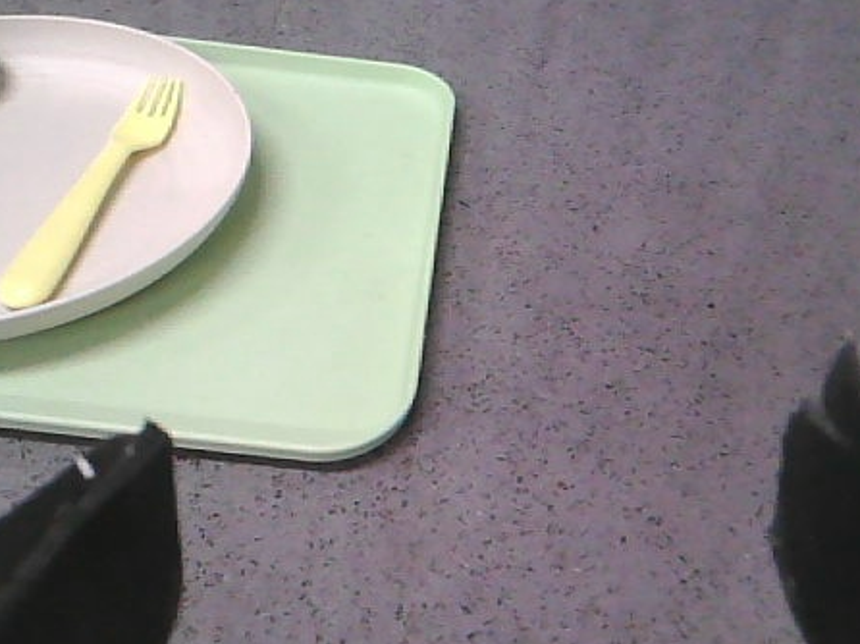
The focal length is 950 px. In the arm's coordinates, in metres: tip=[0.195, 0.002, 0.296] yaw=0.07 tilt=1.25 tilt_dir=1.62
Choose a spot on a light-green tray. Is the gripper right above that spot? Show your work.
Light-green tray: pixel (276, 346)
Where the gripper would land: below the picture
Error right in the picture ~ -0.065 m
Error up in the picture ~ 0.195 m
Picture right, in the arm's axes = (cos(yaw), sin(yaw)) = (cos(0.07), sin(0.07)) = (0.998, 0.070)
Picture up, in the arm's axes = (-sin(yaw), cos(yaw)) = (-0.070, 0.998)
Move = error right * picture right + error up * picture up = -0.065 * (0.998, 0.070) + 0.195 * (-0.070, 0.998) = (-0.079, 0.190) m
New position = tip + move = (0.195, 0.002) + (-0.079, 0.190) = (0.116, 0.192) m
Distance to move = sqrt((-0.079)**2 + 0.190**2) = 0.206 m
Lined up (within 0.02 m)? 0.206 >= 0.02, so no
